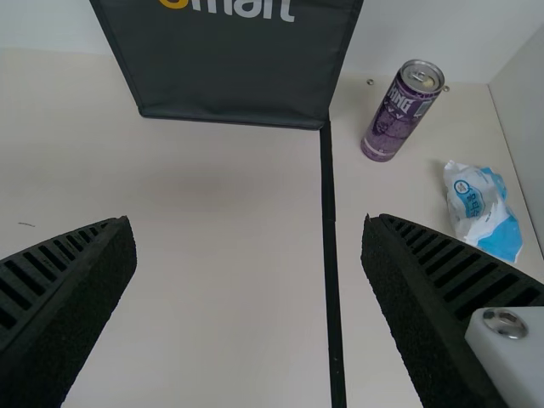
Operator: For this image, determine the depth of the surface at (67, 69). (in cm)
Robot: 55.9 centimeters.
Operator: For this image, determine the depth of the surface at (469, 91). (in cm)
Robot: 60.6 centimeters.
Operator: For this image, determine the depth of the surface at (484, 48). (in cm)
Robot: 54.9 centimeters.
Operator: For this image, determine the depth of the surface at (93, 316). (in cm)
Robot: 8.5 centimeters.
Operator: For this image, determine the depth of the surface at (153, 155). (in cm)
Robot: 50.0 centimeters.
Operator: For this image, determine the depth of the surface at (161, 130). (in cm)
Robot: 52.0 centimeters.
